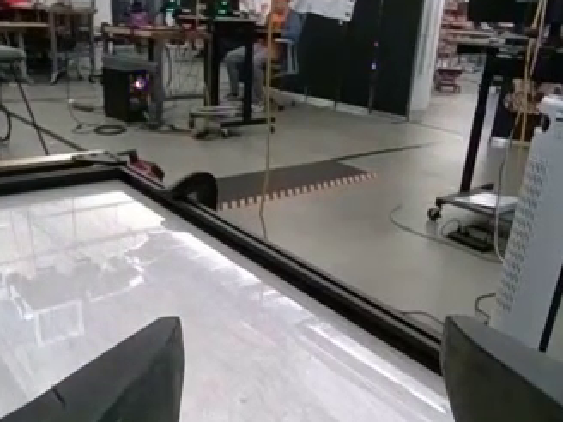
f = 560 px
The photo places the surface at (x=258, y=143) at a depth of 4.34 metres.
The surface at (x=529, y=247) appears at a camera distance of 1.42 metres.
From the lens, the surface at (x=352, y=45) is about 5.54 metres away.
Out of the surface at (x=163, y=374) and the surface at (x=520, y=23), the one further from the camera is the surface at (x=520, y=23).
